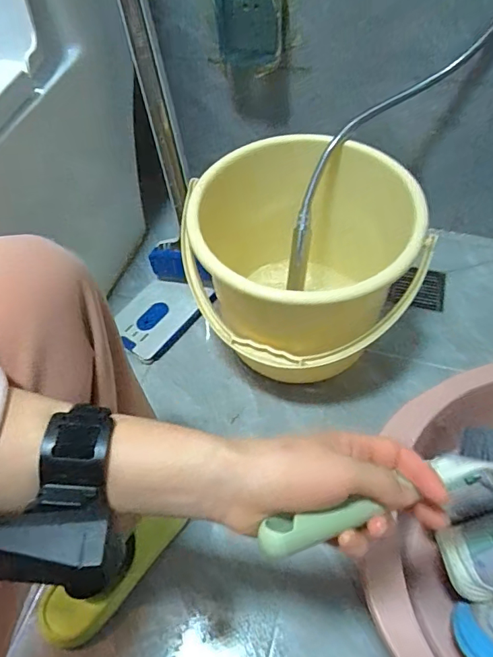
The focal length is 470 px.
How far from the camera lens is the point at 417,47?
0.840 meters

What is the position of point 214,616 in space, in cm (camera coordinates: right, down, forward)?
(-4.0, 36.3, 59.7)

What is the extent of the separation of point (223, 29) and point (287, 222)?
0.346 metres

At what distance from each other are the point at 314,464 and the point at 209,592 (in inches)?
17.31

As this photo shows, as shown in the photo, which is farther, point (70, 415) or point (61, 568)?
point (70, 415)

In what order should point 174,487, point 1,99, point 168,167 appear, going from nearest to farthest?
1. point 174,487
2. point 1,99
3. point 168,167

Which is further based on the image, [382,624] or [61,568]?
[382,624]

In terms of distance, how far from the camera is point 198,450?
27.2cm

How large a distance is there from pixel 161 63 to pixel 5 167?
0.395 meters

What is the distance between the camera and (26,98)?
57.0 cm

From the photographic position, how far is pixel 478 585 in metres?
0.504

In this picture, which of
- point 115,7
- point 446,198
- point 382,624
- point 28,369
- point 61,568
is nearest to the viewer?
point 61,568

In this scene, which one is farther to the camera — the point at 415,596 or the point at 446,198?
the point at 446,198

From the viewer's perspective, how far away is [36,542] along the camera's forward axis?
0.239 m

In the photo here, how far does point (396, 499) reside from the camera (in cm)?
28.4

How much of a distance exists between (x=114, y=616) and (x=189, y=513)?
17.05 inches

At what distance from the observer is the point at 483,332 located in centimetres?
82.4

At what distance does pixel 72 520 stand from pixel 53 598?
17.54 inches

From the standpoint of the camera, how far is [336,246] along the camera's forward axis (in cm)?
83.0

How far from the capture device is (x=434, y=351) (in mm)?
807

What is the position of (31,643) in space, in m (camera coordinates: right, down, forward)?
(-0.263, 0.384, 0.579)

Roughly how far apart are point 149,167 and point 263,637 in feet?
3.124

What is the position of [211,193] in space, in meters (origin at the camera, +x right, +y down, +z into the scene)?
(-0.058, -0.221, 0.778)
